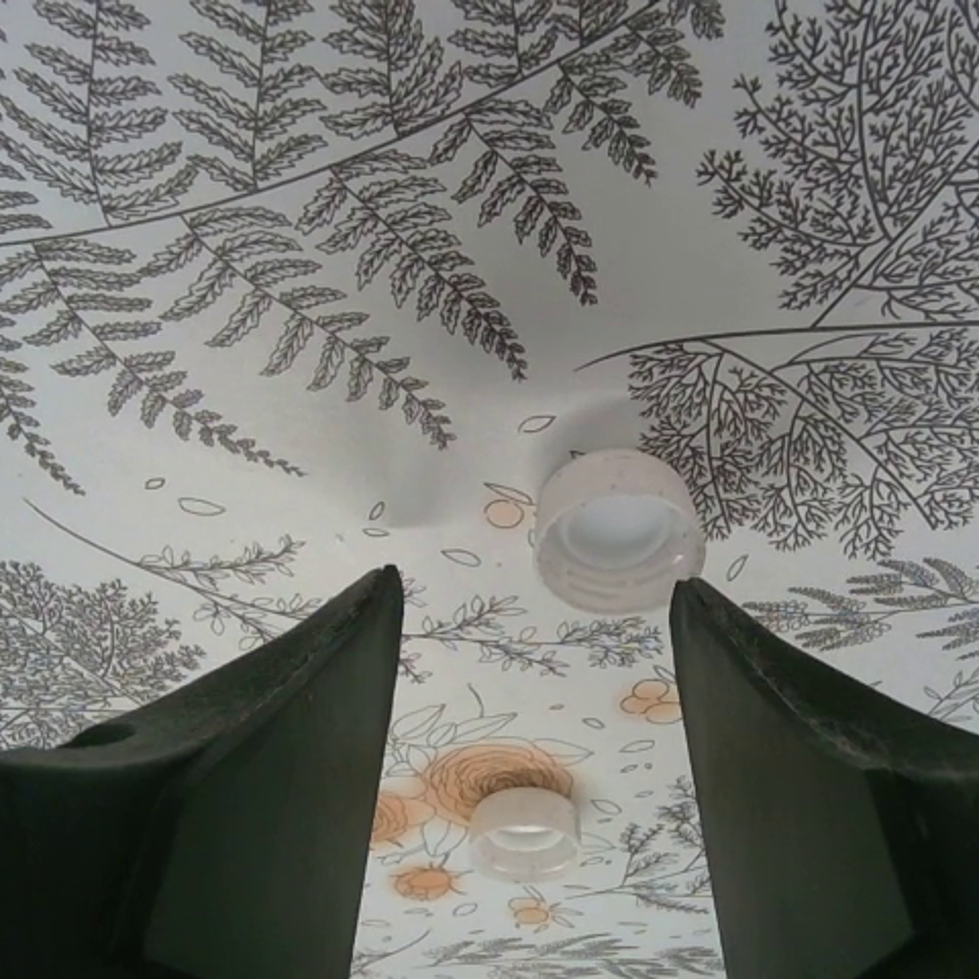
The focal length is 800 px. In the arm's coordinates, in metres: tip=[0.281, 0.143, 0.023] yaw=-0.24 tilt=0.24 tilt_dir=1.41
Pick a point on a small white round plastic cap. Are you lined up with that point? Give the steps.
Small white round plastic cap: at (619, 535)
Going straight down, the gripper lands at: (535, 574)
Offset right in the picture ≈ 0.016 m
Offset up in the picture ≈ 0.007 m
Picture right, in the arm's axes = (cos(yaw), sin(yaw)) = (cos(-0.24), sin(-0.24)) = (0.971, -0.238)
Picture up, in the arm's axes = (-sin(yaw), cos(yaw)) = (0.238, 0.971)
Move = offset right · picture right + offset up · picture up = 0.016 · (0.971, -0.238) + 0.007 · (0.238, 0.971) = (0.017, 0.003) m
Goal = tip + move = (0.281, 0.143) + (0.017, 0.003) = (0.298, 0.146) m
Distance to move = √(0.017² + 0.003²) = 0.017 m
Lined up (within 0.02 m)? 0.017 < 0.02, so yes
